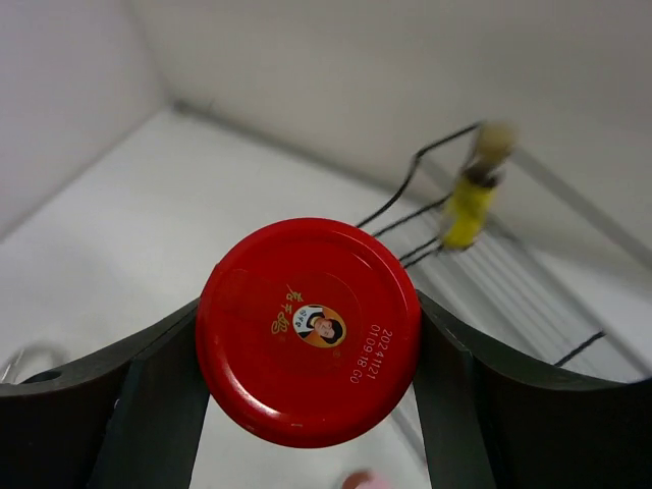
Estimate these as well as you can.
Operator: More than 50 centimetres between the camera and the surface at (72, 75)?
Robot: yes
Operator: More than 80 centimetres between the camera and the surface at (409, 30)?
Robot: no
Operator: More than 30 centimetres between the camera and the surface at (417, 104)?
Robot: yes
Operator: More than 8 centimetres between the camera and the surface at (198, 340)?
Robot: yes
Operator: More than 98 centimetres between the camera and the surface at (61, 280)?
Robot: no
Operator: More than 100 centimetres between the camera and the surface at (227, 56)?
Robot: no
